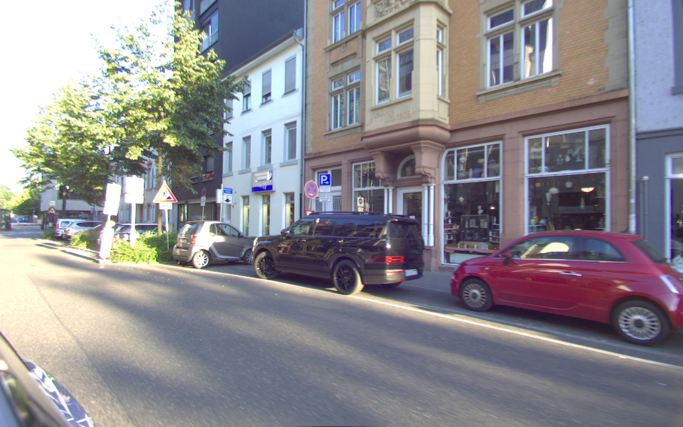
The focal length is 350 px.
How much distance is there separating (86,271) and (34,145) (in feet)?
90.0

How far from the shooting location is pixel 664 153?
7.65 metres

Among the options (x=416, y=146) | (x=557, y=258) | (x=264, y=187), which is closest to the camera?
(x=557, y=258)

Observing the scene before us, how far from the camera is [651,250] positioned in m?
4.88

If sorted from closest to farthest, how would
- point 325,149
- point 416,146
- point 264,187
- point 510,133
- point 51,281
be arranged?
1. point 51,281
2. point 510,133
3. point 416,146
4. point 325,149
5. point 264,187

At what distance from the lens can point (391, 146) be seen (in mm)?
11639

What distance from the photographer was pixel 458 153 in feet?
45.7

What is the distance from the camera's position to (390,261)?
698 cm

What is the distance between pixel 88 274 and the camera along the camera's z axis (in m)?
10.0

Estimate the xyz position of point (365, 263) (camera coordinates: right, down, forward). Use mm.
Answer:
(587, 1010, 7150)

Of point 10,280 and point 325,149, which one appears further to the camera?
point 325,149

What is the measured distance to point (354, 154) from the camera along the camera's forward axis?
14250mm

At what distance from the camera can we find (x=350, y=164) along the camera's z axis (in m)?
14.5

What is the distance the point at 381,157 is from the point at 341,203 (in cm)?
356

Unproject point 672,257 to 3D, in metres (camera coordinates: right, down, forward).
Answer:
(4.64, 0.60, 4.90)

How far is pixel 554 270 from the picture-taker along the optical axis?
214 inches

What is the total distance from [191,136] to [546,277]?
14.6 meters

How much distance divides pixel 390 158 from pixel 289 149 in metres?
7.29

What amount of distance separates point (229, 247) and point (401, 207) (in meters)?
6.14

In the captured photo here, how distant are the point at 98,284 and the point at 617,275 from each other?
32.3 ft

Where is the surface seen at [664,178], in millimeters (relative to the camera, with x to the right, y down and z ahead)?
(7079, -707, 7647)

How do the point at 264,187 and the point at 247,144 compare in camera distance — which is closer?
the point at 264,187

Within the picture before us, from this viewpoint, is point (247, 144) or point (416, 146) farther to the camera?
point (247, 144)
